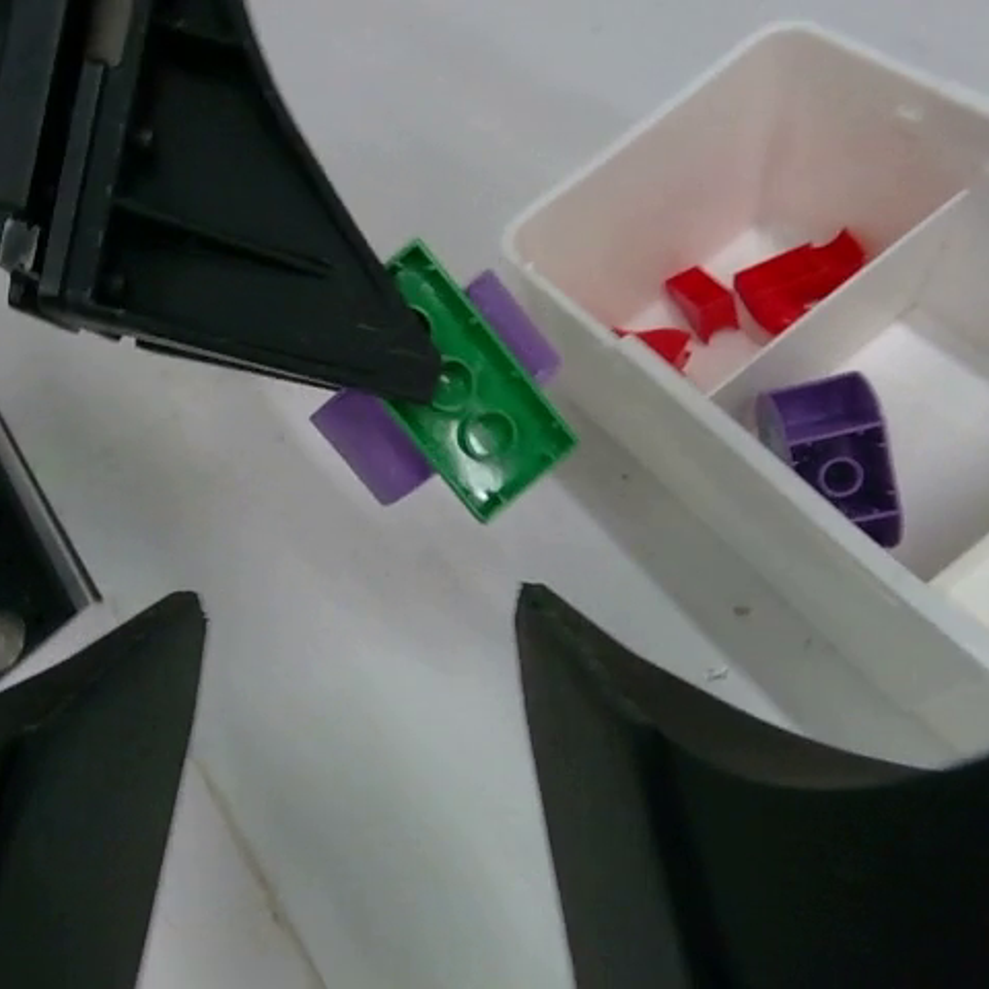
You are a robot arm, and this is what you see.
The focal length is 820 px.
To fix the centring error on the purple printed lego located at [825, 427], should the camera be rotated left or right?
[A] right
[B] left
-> A
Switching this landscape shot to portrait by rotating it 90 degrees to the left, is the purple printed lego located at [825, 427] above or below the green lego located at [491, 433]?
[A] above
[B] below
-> A
